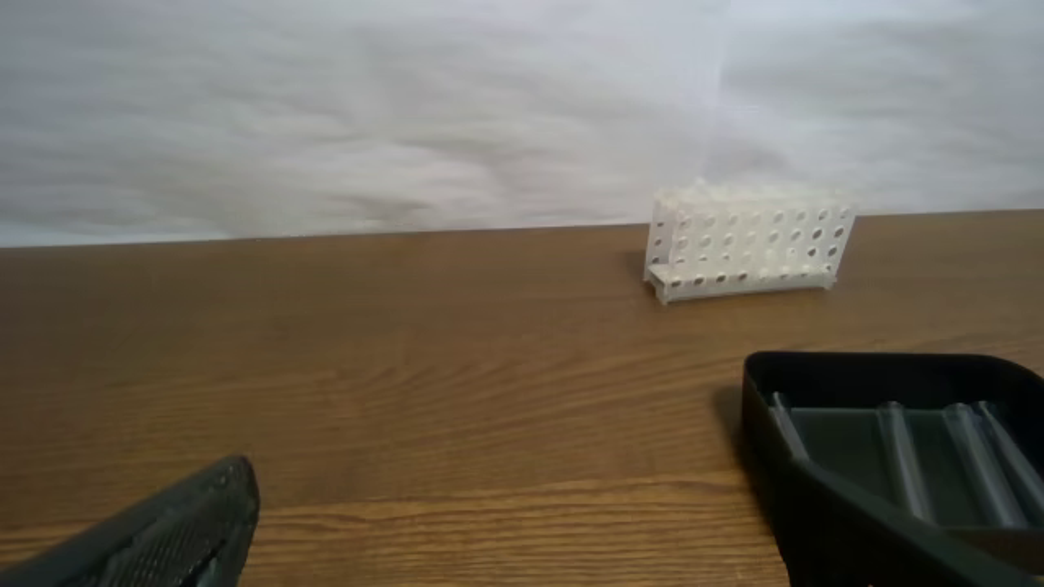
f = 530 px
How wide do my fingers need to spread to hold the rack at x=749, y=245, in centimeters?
around 10.0 centimeters
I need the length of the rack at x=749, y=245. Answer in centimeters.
around 18.5 centimeters
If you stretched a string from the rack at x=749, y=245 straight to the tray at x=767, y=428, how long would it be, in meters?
around 0.222 meters
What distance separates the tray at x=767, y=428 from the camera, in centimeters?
around 29.8 centimeters
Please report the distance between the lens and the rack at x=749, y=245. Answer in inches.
around 18.6 inches
